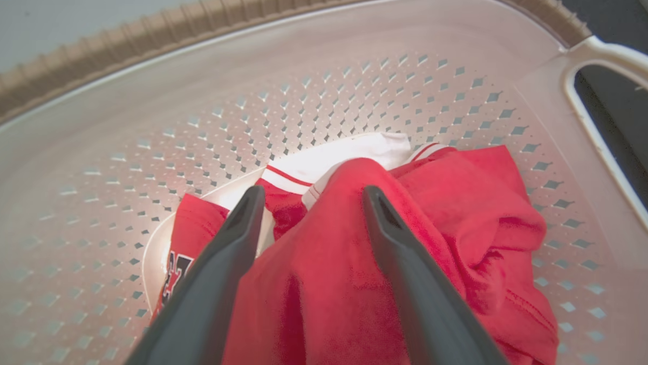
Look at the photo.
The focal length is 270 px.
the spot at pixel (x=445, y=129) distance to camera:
19 centimetres
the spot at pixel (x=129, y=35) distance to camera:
8 centimetres
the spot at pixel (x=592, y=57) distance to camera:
11 centimetres
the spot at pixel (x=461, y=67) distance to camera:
15 centimetres
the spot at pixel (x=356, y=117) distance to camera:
21 centimetres
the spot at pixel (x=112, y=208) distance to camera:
14 centimetres
